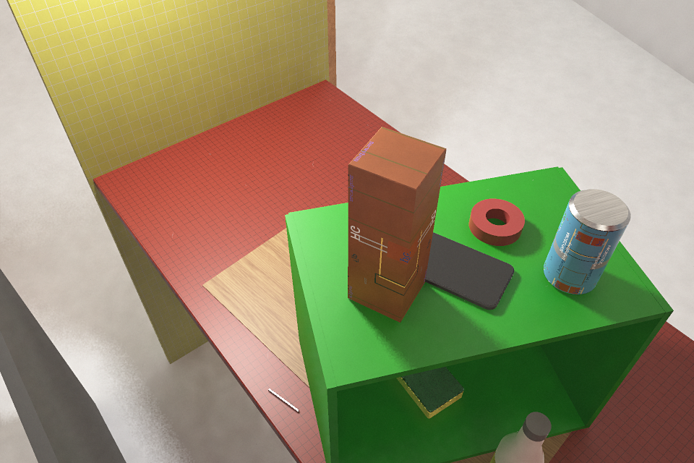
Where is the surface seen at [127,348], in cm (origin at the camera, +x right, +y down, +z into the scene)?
(-77.1, 41.0, 198.7)

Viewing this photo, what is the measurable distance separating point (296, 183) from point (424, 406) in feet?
2.045

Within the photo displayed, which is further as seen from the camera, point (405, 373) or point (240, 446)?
point (240, 446)

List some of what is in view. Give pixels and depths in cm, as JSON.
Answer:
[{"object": "box", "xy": [391, 220], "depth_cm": 55.7}]

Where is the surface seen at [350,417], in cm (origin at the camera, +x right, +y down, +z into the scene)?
(0.6, 30.2, 91.8)

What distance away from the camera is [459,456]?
875mm

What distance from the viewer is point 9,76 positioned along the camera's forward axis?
3189 millimetres

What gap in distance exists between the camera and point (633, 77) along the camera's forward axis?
317.8cm

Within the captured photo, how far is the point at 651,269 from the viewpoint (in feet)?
7.317

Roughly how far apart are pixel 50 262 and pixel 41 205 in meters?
0.360

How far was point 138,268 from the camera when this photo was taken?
1.591 metres

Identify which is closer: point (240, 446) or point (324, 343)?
point (324, 343)

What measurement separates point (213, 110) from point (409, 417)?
36.03 inches

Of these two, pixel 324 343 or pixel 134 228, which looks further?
pixel 134 228

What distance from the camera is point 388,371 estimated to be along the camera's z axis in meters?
0.625

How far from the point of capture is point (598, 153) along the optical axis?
2.724 m

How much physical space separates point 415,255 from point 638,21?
3473 mm

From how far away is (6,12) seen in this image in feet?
12.190
